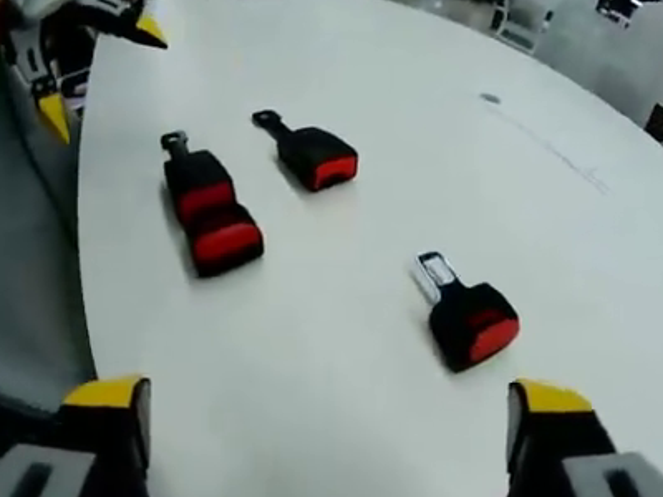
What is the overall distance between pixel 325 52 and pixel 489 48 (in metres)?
0.557

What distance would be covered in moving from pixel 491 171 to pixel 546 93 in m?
0.464

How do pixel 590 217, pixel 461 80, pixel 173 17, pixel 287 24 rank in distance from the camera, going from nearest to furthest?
pixel 590 217, pixel 461 80, pixel 287 24, pixel 173 17

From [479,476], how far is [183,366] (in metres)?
0.186

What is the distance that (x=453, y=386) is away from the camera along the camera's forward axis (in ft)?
0.646

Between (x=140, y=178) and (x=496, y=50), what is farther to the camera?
(x=496, y=50)

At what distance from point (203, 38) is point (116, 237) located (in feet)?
1.938

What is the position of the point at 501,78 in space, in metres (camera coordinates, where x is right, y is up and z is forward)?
(0.365, 0.352, 0.619)

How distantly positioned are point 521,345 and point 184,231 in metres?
0.262

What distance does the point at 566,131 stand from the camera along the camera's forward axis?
48.8 centimetres

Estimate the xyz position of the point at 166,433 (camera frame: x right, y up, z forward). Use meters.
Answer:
(-0.088, -0.103, 0.159)

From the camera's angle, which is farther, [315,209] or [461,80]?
[461,80]

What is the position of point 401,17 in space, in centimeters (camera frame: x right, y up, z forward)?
(23.8, 73.6, 93.7)

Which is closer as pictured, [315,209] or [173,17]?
[315,209]

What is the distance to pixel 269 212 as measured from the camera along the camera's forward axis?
279 mm

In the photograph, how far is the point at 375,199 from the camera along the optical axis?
0.998 feet

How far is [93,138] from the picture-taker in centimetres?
33.7

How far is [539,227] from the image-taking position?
1.001 ft

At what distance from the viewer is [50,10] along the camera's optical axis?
0.626 ft

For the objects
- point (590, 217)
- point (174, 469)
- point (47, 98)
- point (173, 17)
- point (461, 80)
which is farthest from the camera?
point (173, 17)

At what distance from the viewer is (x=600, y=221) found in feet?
1.081

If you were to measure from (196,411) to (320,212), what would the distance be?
0.179m

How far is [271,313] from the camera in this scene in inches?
8.65
